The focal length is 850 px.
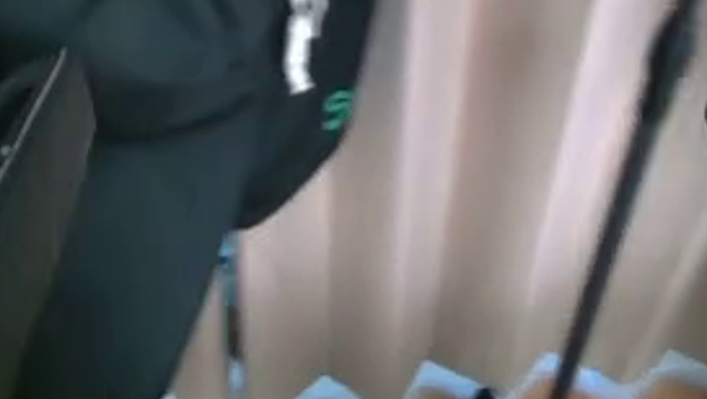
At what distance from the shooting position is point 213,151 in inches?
22.03

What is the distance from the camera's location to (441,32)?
81.8cm

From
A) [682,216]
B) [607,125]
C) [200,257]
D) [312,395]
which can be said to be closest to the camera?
[200,257]

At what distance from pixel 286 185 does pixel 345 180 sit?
0.226m

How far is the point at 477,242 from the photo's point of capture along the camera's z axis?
1140 mm

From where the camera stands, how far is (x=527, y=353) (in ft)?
4.226

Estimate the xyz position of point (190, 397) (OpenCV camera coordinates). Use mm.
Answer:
(-226, 269, 1198)

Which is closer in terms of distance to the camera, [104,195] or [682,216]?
[104,195]

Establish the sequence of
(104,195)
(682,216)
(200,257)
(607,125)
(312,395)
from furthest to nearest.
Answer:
(312,395), (682,216), (607,125), (200,257), (104,195)

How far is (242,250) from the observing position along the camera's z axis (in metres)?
0.965

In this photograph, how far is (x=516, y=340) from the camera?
4.036 ft

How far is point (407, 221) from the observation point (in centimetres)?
98.2

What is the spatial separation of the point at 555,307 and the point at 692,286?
7.74 inches

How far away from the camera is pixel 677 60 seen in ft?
2.182

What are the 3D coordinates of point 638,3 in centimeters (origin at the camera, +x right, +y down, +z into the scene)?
(27.5, -19.0, 81.0)

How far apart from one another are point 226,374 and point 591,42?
25.28 inches

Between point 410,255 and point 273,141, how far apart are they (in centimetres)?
36.9

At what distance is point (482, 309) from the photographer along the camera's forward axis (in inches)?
47.95

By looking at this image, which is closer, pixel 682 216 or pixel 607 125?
pixel 607 125

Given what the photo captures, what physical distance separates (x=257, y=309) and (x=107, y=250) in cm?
56.9

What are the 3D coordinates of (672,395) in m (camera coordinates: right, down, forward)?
(0.508, 0.309, 1.398)

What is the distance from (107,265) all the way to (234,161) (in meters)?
0.125
